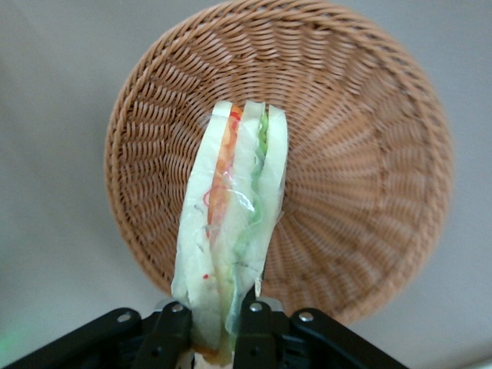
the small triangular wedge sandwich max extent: 126 millimeters
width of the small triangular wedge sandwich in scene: 41 millimeters
